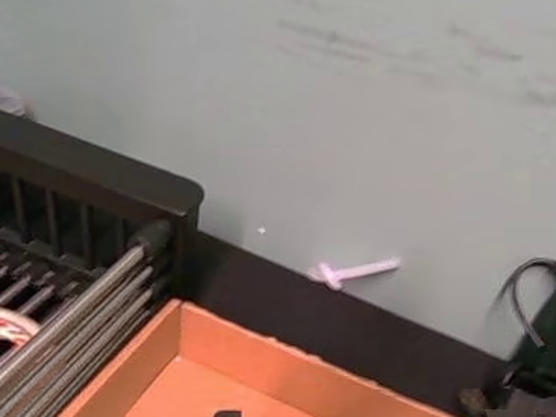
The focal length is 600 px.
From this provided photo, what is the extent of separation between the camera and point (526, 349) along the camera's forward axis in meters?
0.365

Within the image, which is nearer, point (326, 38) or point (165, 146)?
point (326, 38)

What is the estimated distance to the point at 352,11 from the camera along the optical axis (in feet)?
1.066

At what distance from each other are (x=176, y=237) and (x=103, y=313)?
2.19 inches

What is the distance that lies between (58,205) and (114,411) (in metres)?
0.128

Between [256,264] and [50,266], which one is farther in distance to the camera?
[256,264]

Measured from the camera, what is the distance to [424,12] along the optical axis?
307 millimetres

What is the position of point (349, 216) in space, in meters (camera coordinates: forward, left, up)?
(0.386, -0.047, -0.005)

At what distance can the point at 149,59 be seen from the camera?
40.5cm

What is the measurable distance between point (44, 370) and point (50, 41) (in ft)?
0.884

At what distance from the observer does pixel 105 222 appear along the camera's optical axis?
0.357m

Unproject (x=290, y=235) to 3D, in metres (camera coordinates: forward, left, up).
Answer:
(0.416, -0.009, -0.019)

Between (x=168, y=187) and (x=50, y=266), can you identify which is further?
(x=50, y=266)

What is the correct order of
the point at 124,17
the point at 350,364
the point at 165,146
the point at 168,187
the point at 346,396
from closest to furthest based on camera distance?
the point at 346,396 < the point at 168,187 < the point at 350,364 < the point at 124,17 < the point at 165,146

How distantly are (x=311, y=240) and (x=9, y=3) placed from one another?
26.5 cm

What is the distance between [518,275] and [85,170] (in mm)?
254

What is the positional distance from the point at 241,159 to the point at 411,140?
0.120m

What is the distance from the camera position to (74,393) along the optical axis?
0.914 ft

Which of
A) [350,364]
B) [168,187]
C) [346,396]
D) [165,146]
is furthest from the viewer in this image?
[165,146]

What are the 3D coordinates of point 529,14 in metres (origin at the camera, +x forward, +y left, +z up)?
(0.283, -0.122, 0.094)

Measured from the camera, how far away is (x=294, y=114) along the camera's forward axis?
37.1 cm

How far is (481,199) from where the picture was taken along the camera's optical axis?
0.337m

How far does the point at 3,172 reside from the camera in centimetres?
37.8
